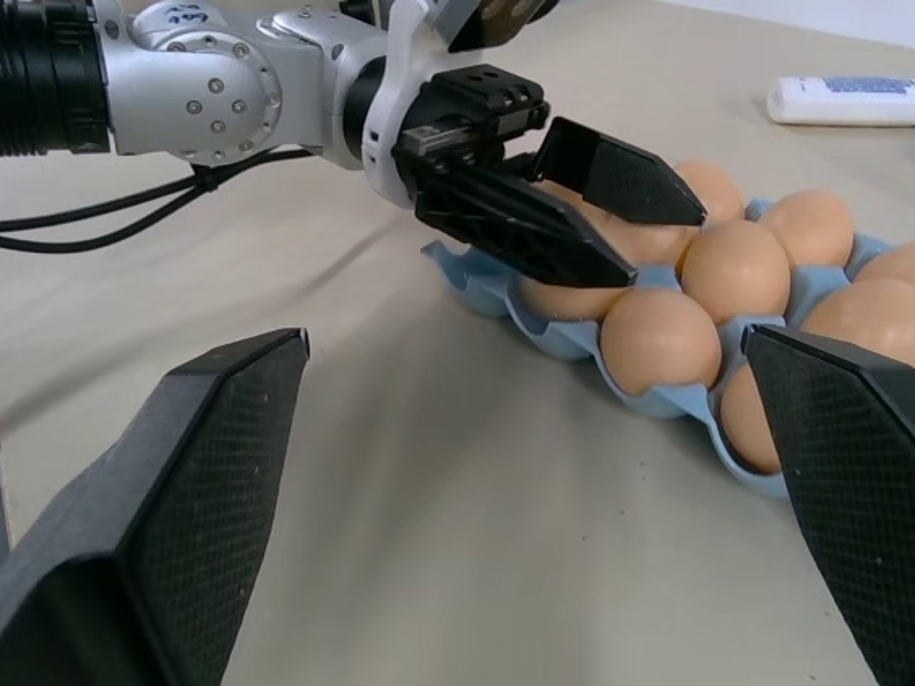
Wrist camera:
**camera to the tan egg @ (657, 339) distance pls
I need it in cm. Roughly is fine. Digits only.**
22

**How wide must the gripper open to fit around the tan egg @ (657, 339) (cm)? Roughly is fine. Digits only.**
4

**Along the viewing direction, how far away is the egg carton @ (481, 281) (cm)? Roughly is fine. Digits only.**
27

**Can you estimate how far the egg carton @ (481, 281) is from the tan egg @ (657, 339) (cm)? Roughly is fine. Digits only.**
8

